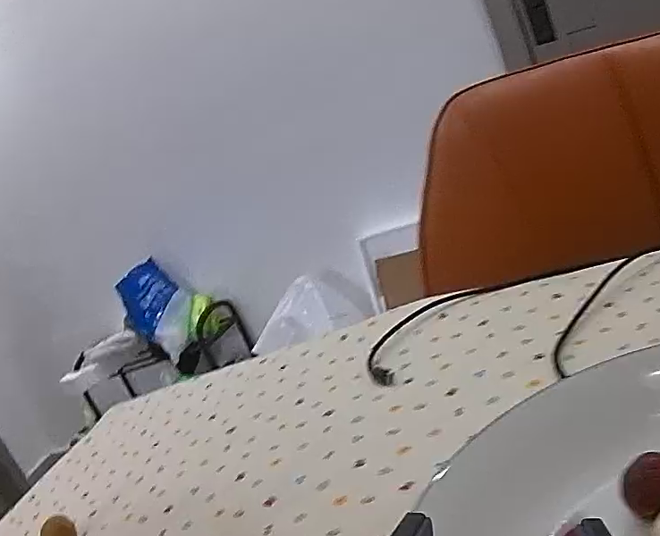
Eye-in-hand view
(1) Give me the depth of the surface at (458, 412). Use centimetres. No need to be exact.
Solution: roughly 36 cm
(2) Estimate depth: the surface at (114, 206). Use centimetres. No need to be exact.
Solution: roughly 215 cm
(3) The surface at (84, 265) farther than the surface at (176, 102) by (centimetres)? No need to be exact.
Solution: roughly 36 cm
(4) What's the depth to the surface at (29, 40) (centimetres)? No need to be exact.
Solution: roughly 206 cm
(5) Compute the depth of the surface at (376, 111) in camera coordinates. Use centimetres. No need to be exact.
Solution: roughly 173 cm
